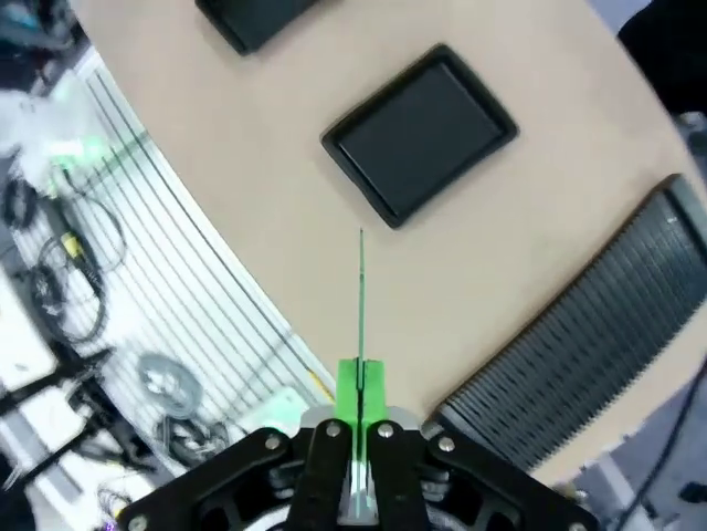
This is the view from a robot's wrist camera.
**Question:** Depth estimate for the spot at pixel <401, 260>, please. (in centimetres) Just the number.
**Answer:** 48.1

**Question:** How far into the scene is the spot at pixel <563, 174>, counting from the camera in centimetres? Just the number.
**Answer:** 43.2

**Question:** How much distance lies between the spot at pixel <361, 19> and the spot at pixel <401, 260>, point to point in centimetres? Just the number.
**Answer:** 31.4

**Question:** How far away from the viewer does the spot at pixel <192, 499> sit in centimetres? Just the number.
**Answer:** 7.8

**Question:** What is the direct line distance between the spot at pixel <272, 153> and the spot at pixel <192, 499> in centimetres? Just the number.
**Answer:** 45.3

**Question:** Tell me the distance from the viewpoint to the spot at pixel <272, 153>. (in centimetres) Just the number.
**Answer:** 47.6

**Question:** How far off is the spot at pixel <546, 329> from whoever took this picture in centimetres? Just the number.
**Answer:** 45.0

